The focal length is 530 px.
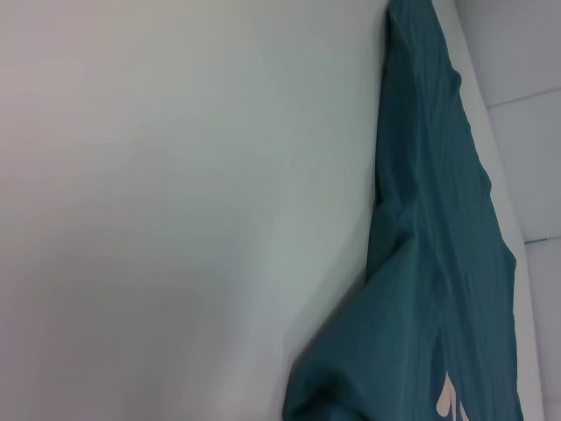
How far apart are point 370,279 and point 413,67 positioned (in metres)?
0.187

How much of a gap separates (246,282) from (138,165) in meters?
0.061

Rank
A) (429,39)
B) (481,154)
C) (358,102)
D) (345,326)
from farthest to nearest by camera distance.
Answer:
1. (481,154)
2. (429,39)
3. (358,102)
4. (345,326)

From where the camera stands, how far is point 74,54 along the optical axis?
0.452ft

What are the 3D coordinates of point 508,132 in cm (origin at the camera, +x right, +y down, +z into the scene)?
(46.4, -16.2, 107.0)

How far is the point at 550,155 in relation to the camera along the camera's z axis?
1.083 metres

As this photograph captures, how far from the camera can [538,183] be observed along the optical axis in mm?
1132

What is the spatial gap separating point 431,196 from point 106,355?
39.1 cm

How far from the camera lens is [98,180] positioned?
5.38 inches

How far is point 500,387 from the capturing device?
599 millimetres

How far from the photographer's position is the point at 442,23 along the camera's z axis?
2.412ft

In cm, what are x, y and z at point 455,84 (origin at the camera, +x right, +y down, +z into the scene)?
(23.2, -16.7, 69.2)

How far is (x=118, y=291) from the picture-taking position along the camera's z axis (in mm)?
136

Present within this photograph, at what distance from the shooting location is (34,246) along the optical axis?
11.8 centimetres

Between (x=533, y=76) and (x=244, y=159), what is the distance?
94.7cm

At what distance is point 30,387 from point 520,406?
0.714 m

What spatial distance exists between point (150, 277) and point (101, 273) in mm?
17

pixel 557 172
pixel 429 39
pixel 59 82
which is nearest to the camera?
pixel 59 82

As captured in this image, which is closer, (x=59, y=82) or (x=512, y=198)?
(x=59, y=82)

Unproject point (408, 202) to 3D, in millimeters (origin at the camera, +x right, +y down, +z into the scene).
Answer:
(85, -8, 338)

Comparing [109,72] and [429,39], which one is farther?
[429,39]

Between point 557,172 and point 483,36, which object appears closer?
point 483,36

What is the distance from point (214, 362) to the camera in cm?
16.5
